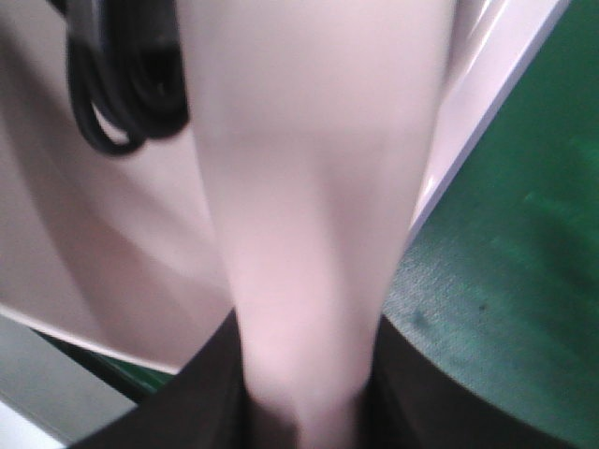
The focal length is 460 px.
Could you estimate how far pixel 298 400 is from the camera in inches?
3.36

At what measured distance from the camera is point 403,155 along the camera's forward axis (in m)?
0.08

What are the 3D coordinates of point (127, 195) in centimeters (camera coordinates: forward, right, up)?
(19.3, -7.2, 0.5)

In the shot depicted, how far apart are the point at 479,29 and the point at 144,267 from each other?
166mm

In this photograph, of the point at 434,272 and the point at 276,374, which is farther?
the point at 434,272

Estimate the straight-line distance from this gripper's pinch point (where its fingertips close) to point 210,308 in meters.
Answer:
0.10

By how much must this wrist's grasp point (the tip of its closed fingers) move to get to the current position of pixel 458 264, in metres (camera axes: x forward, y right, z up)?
(0.065, 0.063, 0.008)

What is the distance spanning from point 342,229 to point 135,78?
0.06 m

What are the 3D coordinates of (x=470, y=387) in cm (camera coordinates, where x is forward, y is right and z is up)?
(20.2, 7.3, -7.8)

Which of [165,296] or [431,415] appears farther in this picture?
[165,296]

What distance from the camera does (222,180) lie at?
0.08m

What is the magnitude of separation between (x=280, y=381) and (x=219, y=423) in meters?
0.01

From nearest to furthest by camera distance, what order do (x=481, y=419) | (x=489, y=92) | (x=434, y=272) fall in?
(x=481, y=419) → (x=489, y=92) → (x=434, y=272)

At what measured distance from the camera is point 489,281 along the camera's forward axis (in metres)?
0.19

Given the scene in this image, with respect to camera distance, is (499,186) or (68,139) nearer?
(499,186)

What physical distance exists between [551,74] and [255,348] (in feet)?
0.45

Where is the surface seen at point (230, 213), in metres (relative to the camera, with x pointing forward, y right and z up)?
(0.084, -0.013, -0.001)

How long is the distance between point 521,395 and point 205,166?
183 mm

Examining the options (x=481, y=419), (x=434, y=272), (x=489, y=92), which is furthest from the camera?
(x=434, y=272)

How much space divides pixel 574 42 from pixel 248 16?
12.9 cm

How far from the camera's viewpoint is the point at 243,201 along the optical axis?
8.2 cm

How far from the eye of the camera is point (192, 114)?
0.08 m

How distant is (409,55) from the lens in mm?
79

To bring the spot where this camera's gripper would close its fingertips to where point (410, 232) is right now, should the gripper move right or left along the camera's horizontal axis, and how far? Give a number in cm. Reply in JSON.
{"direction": "right", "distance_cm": 4.5}

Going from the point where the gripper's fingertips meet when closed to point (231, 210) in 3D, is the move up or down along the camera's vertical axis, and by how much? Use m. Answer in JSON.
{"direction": "up", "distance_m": 0.030}

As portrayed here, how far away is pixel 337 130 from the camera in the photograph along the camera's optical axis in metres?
0.08

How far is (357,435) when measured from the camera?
0.306 ft
